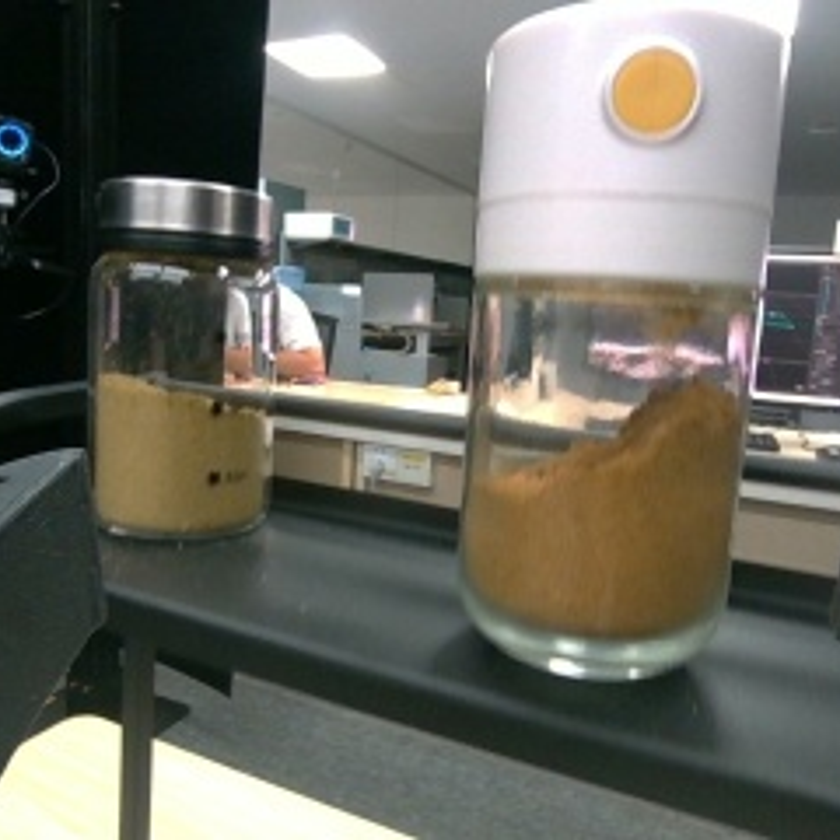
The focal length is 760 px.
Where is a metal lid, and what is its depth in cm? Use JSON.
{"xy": [166, 204], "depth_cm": 21.3}
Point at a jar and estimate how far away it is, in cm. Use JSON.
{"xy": [180, 271], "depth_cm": 21.5}
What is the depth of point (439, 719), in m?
0.145
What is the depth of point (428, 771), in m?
1.547
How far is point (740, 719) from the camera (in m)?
0.139
